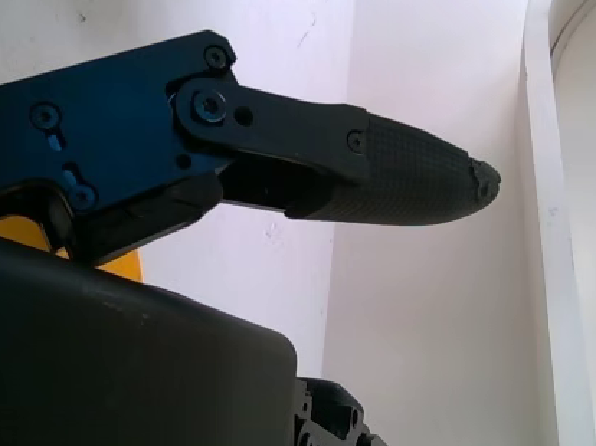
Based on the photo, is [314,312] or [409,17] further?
[409,17]

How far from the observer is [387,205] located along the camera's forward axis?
0.338 feet

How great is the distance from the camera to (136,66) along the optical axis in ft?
0.27

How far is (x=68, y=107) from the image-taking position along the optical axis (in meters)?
0.08

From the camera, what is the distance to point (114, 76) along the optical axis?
82 mm

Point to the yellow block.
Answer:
(22, 235)

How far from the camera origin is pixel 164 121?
0.08 metres

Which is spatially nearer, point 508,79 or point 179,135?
point 179,135

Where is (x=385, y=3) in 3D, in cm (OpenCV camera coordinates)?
(17.5, -44.5, 114.5)

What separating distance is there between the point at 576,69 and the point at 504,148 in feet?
0.77

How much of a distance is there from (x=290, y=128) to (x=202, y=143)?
15mm

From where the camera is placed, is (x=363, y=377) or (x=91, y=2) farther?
(x=363, y=377)

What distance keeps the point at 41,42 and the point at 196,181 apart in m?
0.18

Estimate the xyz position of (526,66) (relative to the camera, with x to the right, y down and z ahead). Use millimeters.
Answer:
(334, -230, 850)

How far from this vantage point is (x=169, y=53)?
0.284 feet

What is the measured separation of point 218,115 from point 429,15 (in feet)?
3.70

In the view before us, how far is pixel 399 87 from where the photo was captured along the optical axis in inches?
41.41

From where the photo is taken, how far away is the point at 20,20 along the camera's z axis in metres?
0.21
